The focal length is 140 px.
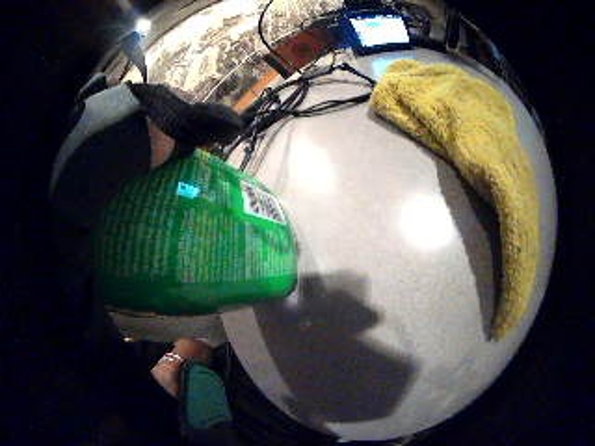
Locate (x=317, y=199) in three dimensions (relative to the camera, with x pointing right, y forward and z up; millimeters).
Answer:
(9, 88, 10)

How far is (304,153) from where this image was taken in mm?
103

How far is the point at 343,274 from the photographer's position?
2.74 inches

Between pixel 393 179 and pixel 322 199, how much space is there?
0.042 m

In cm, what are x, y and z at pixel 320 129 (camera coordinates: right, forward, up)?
(1.5, 9.9, 6.8)

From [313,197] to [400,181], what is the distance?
5.2 centimetres

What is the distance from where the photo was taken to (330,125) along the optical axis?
0.095 meters

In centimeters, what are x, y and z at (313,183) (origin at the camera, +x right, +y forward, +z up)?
(0.8, 9.3, 2.1)

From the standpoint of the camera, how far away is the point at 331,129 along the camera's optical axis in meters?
0.093

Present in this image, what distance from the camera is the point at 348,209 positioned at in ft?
0.248

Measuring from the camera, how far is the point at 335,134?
0.090 m

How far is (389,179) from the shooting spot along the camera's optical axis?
65 millimetres

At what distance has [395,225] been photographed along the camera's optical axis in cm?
6.0

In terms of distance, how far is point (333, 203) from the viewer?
8.1 cm

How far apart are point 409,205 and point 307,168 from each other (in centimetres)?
6.9

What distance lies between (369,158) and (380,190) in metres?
0.021
